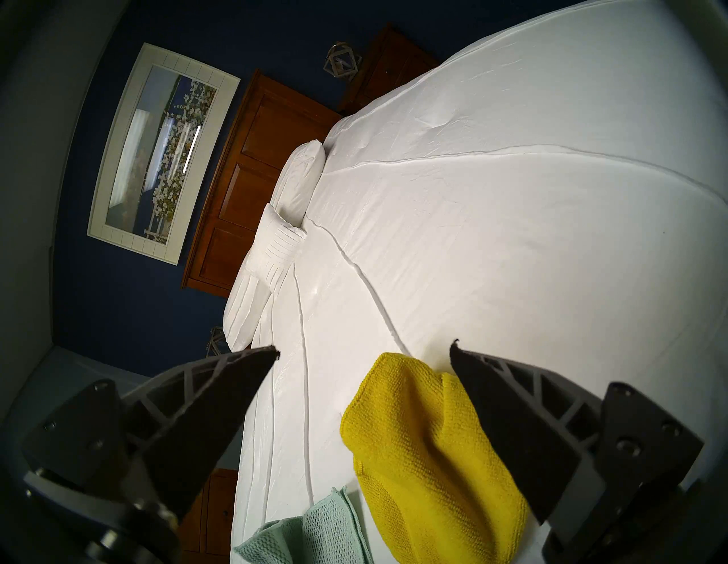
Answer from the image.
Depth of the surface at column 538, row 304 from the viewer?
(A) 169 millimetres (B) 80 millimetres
(A) 169 millimetres
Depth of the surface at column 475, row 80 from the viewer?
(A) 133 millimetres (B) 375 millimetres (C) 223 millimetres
(B) 375 millimetres
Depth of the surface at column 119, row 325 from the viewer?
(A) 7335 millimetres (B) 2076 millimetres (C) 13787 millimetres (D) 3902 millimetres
(B) 2076 millimetres
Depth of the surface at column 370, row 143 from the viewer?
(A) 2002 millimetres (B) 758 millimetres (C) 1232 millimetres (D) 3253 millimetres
(B) 758 millimetres
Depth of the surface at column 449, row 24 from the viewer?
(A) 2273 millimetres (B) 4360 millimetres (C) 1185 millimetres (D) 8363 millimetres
(C) 1185 millimetres
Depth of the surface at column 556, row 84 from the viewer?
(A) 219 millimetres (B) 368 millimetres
(A) 219 millimetres
